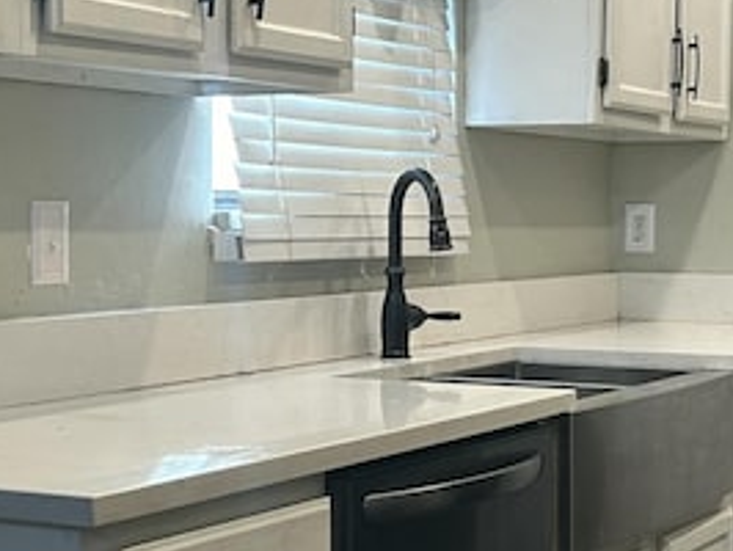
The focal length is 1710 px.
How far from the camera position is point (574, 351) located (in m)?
3.31

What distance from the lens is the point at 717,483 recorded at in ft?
10.3

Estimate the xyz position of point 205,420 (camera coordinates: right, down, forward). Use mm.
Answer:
(-208, 187, 2226)

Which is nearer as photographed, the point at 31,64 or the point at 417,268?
the point at 31,64

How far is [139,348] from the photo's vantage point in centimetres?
261

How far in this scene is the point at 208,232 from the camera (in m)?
2.84

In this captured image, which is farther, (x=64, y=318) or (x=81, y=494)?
(x=64, y=318)

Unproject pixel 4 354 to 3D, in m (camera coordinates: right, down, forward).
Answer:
(-0.49, 0.11, 2.34)

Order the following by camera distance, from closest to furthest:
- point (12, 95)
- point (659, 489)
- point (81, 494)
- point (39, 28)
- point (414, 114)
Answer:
point (81, 494)
point (39, 28)
point (12, 95)
point (659, 489)
point (414, 114)

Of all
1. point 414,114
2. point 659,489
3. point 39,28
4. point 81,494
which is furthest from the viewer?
point 414,114

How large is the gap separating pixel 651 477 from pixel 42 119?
115 centimetres

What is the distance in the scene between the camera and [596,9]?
3.47m

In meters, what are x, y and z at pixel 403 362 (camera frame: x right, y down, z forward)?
(0.07, 0.15, 3.03)

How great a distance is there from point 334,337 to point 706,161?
4.78 ft

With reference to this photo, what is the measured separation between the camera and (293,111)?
3.00 metres

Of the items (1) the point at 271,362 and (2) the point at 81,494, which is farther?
(1) the point at 271,362

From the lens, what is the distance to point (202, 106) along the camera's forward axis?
281cm

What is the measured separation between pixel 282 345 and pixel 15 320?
2.15 feet

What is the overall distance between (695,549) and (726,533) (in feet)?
0.57

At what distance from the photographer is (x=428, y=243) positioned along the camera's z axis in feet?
10.7

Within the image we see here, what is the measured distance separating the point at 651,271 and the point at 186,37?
7.34 feet

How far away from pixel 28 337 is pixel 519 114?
149 cm

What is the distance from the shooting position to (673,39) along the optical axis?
12.4 feet
